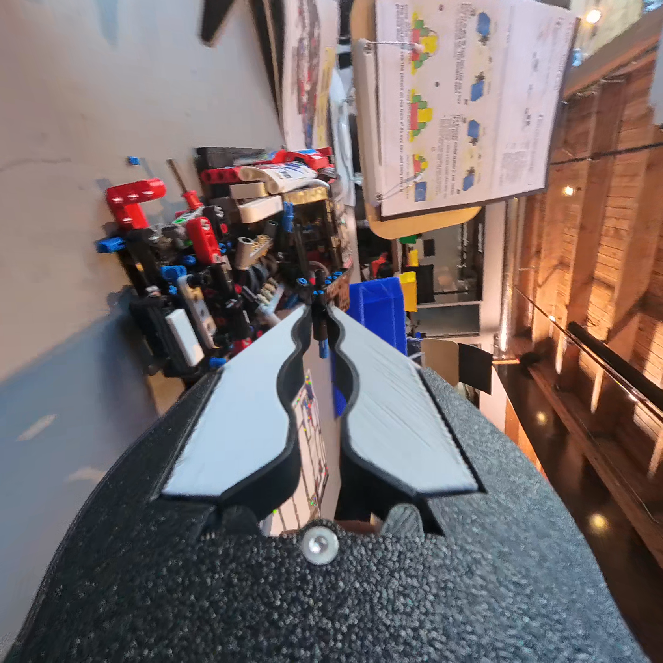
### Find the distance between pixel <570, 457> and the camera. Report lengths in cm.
456.5cm

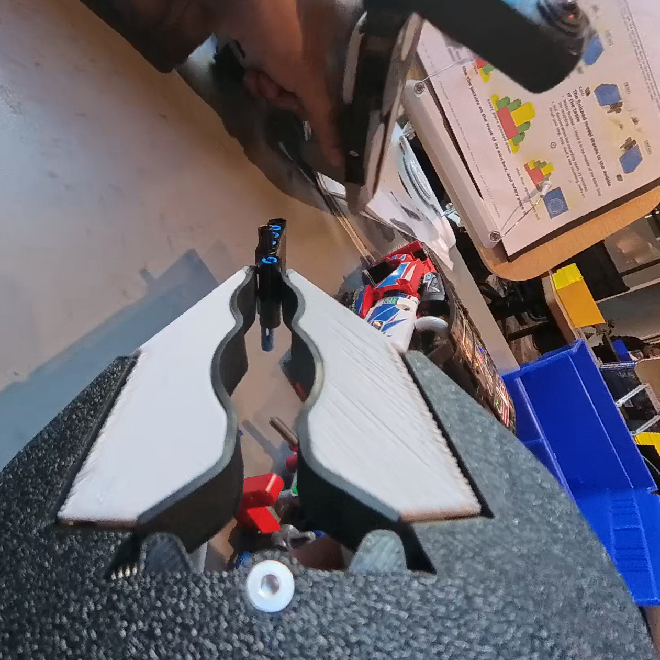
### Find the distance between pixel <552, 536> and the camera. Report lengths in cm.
6.7cm

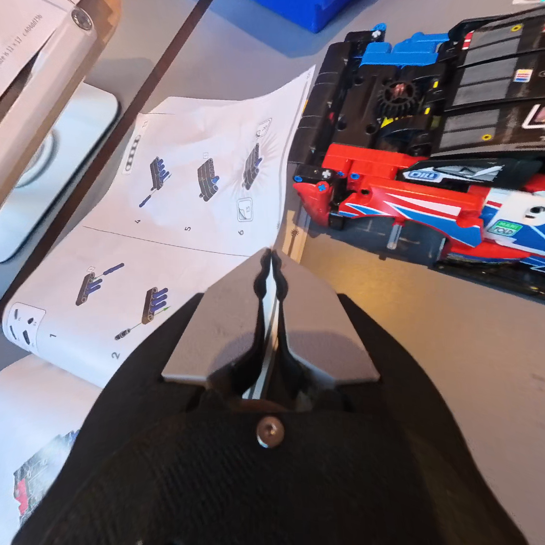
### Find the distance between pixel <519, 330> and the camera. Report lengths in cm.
12.9cm

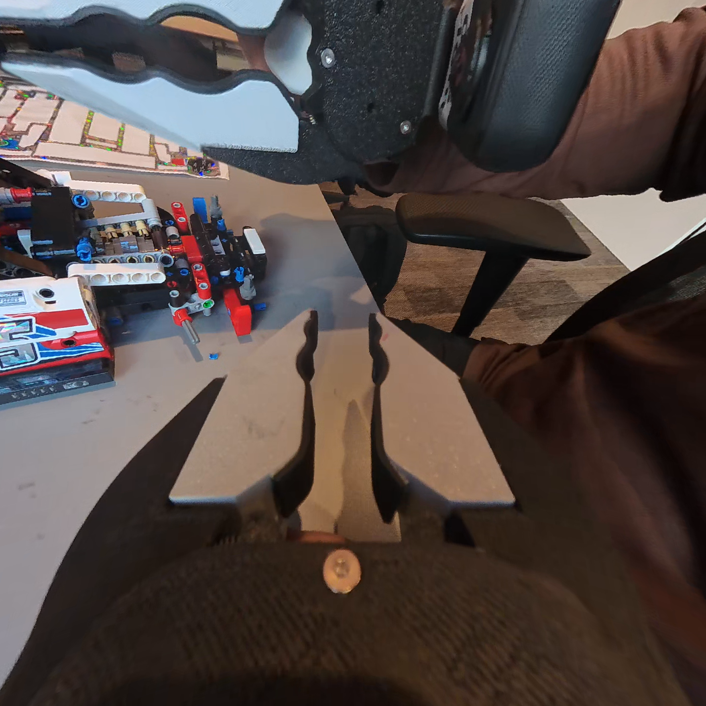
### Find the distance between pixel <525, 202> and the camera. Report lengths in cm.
40.7cm

